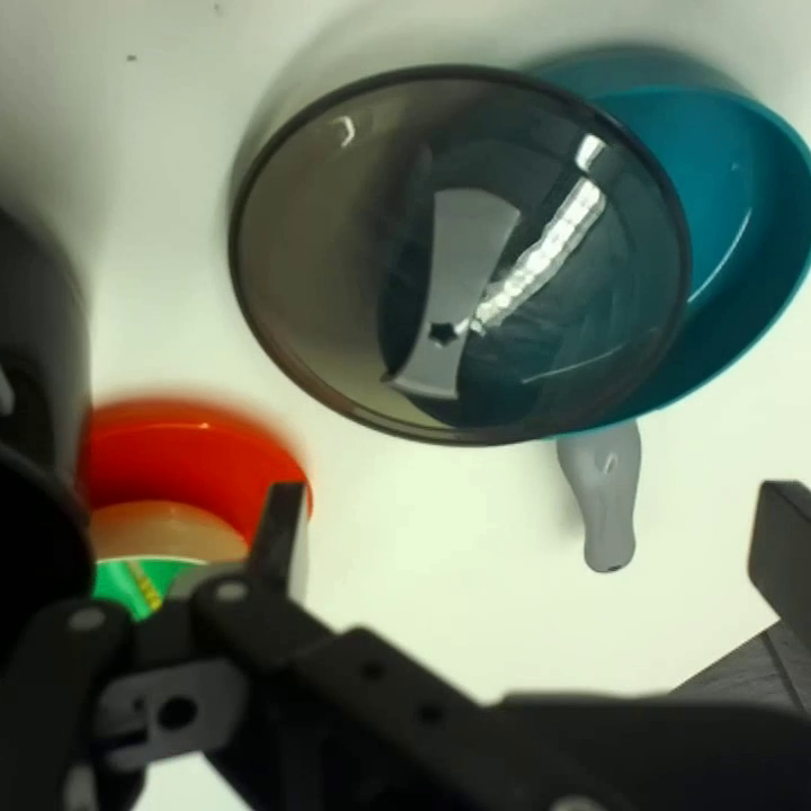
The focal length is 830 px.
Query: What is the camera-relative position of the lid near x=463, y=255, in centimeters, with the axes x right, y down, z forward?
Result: (2.4, -3.6, 19.5)
